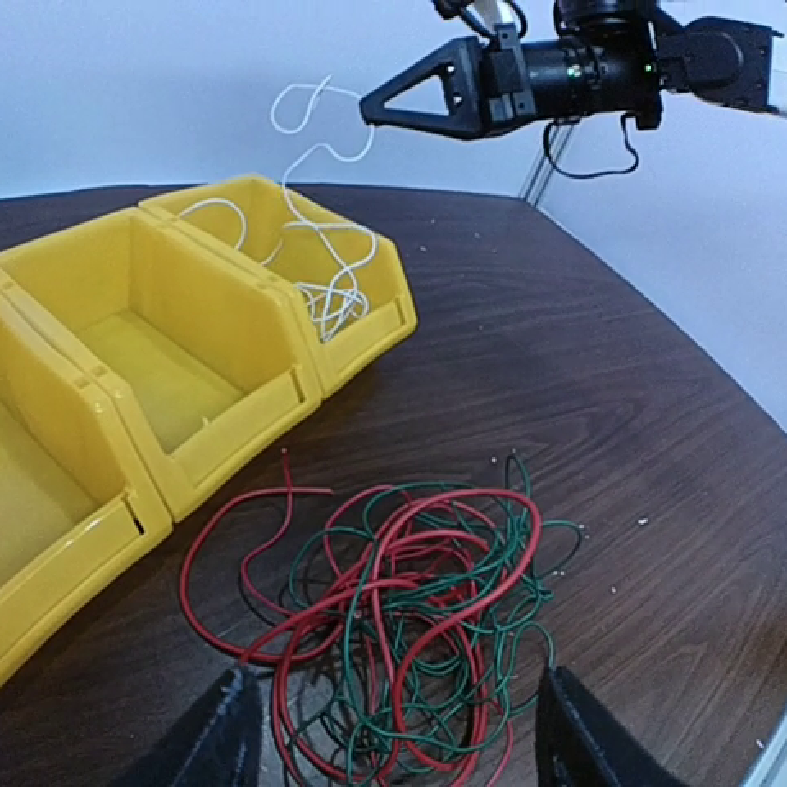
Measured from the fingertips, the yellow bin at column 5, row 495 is 24.6 centimetres away.
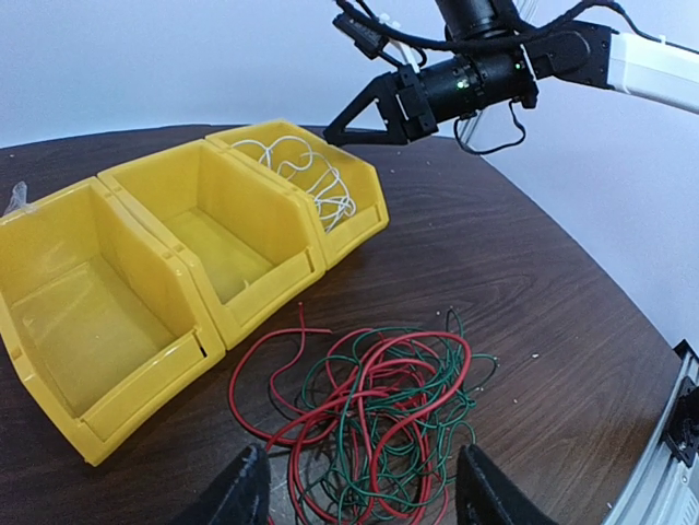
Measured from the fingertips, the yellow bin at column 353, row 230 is 28.4 centimetres away.
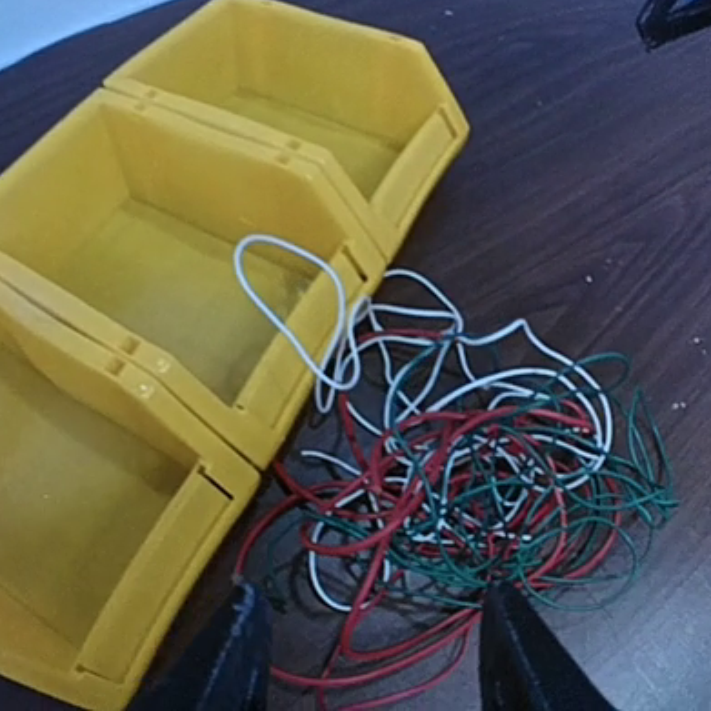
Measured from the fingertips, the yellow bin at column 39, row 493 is 22.7 centimetres away.
